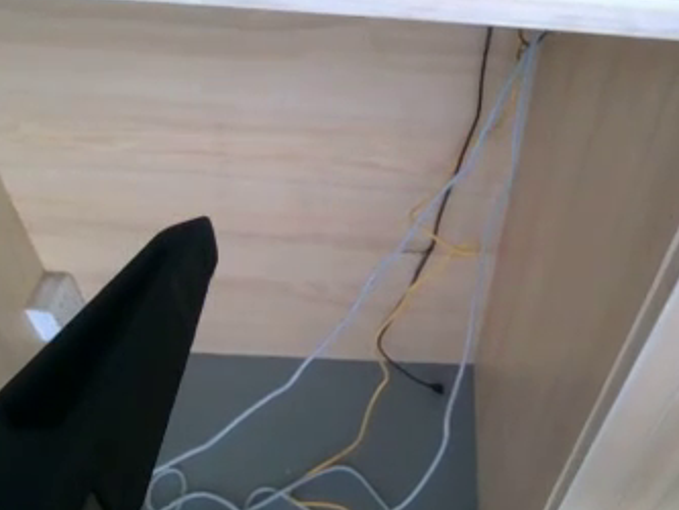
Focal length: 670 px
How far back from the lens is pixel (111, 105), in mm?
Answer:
roughly 977 millimeters
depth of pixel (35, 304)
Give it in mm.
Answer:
roughly 1186 millimeters
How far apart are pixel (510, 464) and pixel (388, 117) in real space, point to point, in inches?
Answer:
roughly 19.2 inches
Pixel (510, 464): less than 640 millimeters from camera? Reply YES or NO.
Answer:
NO
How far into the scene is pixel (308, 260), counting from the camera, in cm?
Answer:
roughly 114.5 centimeters
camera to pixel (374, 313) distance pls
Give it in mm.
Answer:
roughly 1219 millimeters
